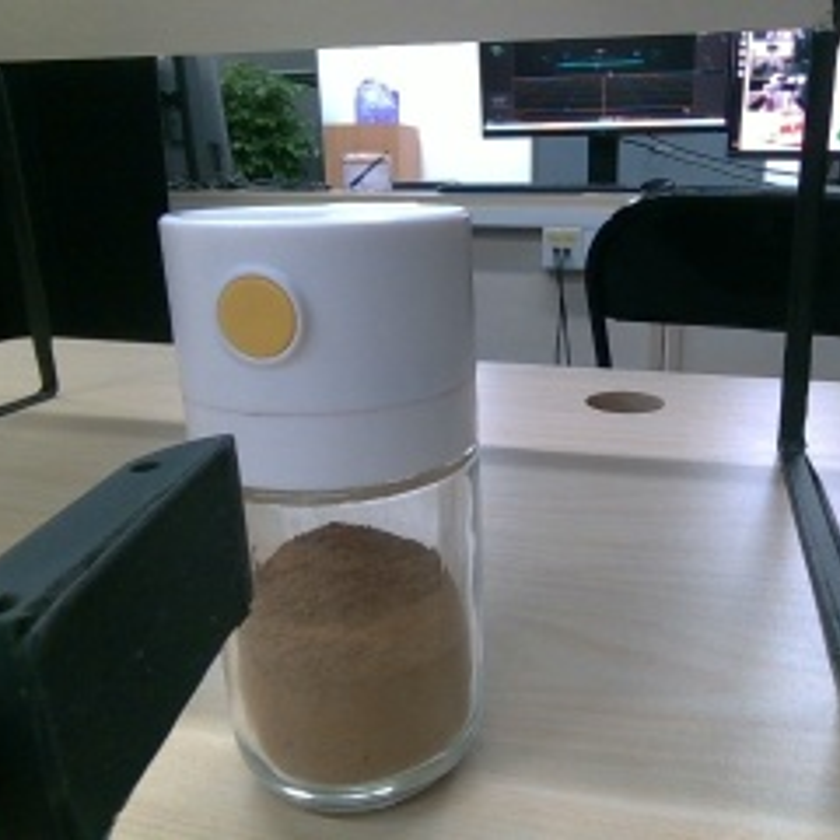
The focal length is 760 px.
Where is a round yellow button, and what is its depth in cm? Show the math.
Pixel: (257, 306)
Edge pixels: (227, 287), (289, 348)
Apparent span = √((289 − 227)² + (348 − 287)²) = 87 px
Actual span ≈ 1.4 cm
Distance = focal length × actual span ÷ apparent span = 760 × 1.4 ÷ 87 = 12.2 cm
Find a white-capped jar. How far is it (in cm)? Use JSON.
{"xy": [323, 327], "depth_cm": 13.0}
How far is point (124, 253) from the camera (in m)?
1.424
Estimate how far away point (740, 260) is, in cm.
88.0
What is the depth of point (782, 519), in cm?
31.9
